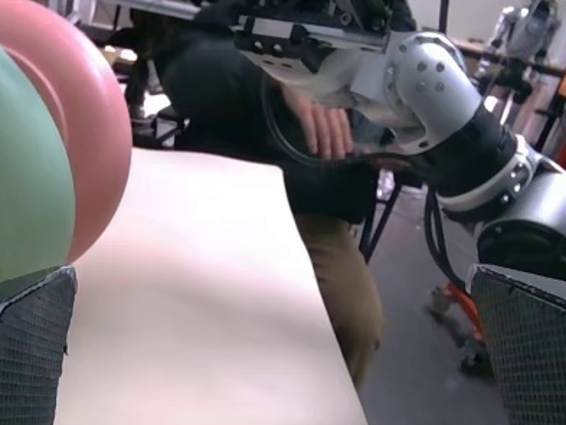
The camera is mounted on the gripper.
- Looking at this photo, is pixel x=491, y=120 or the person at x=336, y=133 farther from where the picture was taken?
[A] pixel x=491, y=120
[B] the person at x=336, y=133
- B
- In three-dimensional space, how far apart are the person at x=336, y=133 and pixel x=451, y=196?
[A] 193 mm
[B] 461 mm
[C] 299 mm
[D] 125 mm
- B
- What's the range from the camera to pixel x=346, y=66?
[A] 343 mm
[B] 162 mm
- A
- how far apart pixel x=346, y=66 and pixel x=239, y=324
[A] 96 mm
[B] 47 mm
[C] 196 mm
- C
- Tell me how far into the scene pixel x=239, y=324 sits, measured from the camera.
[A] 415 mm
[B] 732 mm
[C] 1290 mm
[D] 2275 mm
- A
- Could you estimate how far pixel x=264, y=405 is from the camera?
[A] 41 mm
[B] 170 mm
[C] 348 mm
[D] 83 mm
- C
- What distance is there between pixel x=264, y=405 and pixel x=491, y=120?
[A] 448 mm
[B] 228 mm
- B
